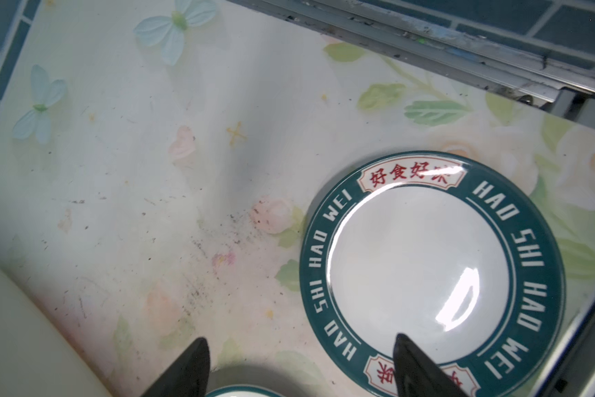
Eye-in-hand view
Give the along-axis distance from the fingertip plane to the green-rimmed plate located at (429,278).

Roughly 0.086 m ahead of the tips.

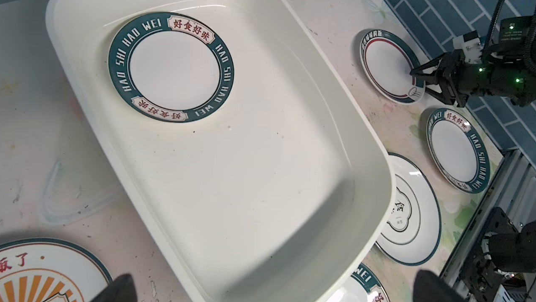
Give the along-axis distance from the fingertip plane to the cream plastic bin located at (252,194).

Roughly 0.262 m ahead of the tips.

